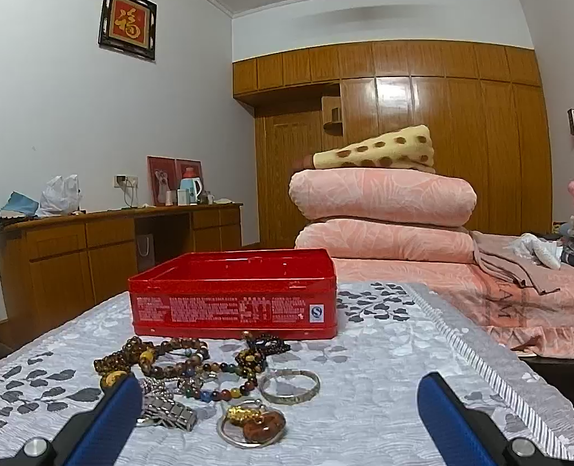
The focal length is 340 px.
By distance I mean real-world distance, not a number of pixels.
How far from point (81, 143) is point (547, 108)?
431.6 centimetres

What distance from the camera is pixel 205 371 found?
279 mm

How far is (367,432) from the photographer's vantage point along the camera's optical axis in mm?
187

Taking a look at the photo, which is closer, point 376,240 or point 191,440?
point 191,440

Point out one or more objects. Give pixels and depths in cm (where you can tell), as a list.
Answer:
- silver bangle [290, 387]
- ring [251, 420]
- metal watch band [166, 414]
- red tin box [235, 301]: 35.7 cm

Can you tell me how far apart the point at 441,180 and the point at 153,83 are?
2619mm

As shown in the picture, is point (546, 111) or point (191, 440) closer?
point (191, 440)

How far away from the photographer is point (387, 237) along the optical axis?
1.085m

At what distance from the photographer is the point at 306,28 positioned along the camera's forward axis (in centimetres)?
355.7

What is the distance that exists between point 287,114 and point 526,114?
2.898 meters

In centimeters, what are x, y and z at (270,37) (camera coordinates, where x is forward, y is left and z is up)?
(371.9, 18.9, 245.6)

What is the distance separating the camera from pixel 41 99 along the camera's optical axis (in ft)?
5.417

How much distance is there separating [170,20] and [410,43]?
249.8 centimetres

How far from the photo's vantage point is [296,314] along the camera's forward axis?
35.4 cm

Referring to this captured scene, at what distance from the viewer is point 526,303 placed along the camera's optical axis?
0.741m

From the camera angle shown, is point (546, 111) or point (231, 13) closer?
point (546, 111)

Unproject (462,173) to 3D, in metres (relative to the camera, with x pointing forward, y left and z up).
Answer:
(3.104, -1.779, 0.659)

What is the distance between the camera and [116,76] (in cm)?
225.7
